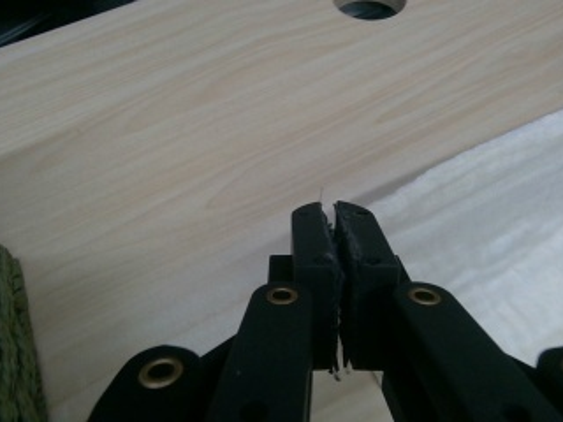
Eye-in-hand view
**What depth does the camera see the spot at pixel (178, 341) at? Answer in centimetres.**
The camera is 15.7 centimetres from the spot at pixel (178, 341).

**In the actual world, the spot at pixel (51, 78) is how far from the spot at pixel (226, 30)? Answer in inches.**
Looks like 4.4 inches.

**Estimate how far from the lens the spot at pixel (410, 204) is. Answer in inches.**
7.0 inches or so.

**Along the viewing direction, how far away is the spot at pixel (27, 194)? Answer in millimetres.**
Close to 197 millimetres.

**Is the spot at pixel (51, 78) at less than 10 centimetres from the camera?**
No.

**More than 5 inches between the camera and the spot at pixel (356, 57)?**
Yes.

